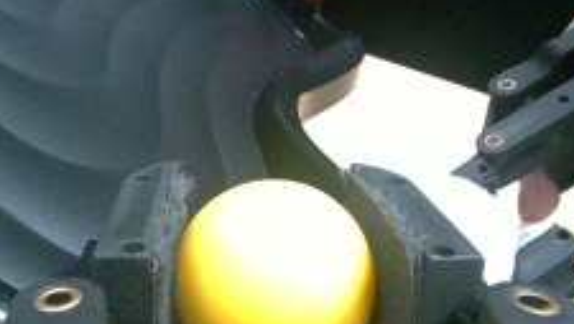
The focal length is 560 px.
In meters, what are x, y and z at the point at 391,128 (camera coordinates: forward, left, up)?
(0.472, -0.084, 0.026)

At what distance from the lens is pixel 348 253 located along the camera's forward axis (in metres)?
0.088

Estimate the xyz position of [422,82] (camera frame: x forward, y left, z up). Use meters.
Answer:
(0.577, -0.131, 0.077)

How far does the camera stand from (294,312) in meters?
0.081

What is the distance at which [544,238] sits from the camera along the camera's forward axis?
0.500ft

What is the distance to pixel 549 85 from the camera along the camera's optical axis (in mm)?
183

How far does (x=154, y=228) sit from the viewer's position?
3.15 inches

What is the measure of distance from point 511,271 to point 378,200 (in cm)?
7.4

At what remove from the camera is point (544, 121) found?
0.173 metres

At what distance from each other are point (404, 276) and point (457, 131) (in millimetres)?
431

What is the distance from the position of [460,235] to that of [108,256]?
1.97 inches

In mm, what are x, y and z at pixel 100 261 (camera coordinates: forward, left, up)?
(72, 25, -14)

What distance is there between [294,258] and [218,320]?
1.5 centimetres

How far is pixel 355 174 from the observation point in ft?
0.333

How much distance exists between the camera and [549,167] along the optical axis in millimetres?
195

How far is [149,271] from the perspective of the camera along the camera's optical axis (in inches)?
2.88
